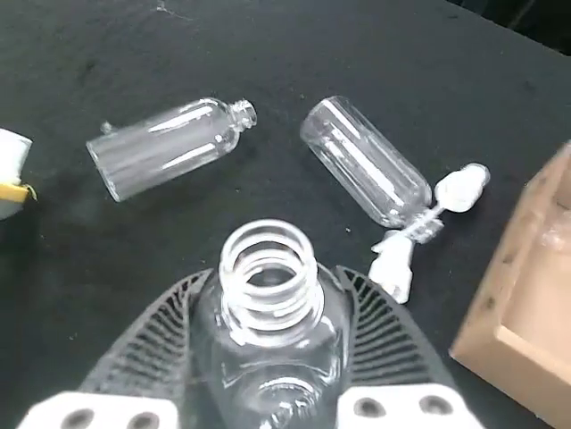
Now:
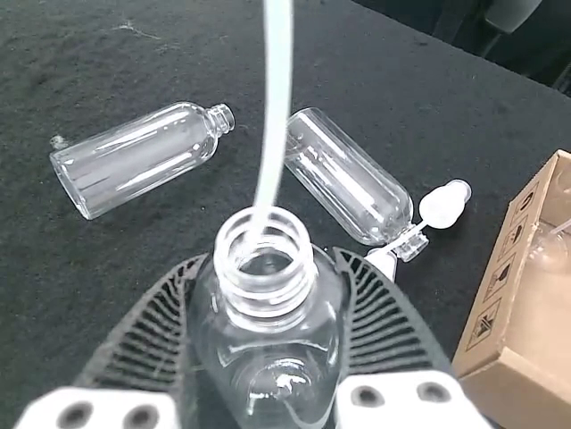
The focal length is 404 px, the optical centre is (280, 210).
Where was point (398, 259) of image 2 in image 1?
[415, 241]
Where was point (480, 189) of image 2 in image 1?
[499, 172]
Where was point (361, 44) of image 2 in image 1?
[390, 19]
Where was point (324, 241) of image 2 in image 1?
[347, 223]
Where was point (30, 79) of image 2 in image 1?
[78, 67]
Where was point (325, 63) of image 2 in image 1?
[353, 41]
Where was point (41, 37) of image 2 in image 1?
[83, 23]
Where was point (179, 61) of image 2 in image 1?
[213, 44]
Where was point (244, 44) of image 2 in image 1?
[274, 23]
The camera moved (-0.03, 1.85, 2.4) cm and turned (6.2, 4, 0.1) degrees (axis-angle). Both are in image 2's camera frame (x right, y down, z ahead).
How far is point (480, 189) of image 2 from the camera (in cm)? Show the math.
In image 1: (499, 172)
Lens distortion: small
Corrected for the turn = (499, 172) rotated by (-6.2, -4, -0.1) degrees = (463, 216)
Shift in y = 216 − 189 = 27 px
Pixels from centre = 216 − 210 = 6 px
Depth = (focal length × move down − pixels from centre × move ahead) ÷ shift = (404 × 1.85 − 6 × 2.4) ÷ 27 = (747.4 − 14.4) ÷ 27 = 733 ÷ 27 = 27.1 cm
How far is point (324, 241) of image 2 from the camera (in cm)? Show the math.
In image 1: (347, 223)
Lens distortion: small
Corrected for the turn = (347, 223) rotated by (-6.2, -4, -0.1) degrees = (319, 267)
Shift in y = 267 − 241 = 26 px
Pixels from centre = 267 − 210 = 57 px
Depth = (focal length × move down − pixels from centre × move ahead) ÷ shift = (404 × 1.85 − 57 × 2.4) ÷ 26 = (747.4 − 136.8) ÷ 26 = 610.6 ÷ 26 = 23.5 cm
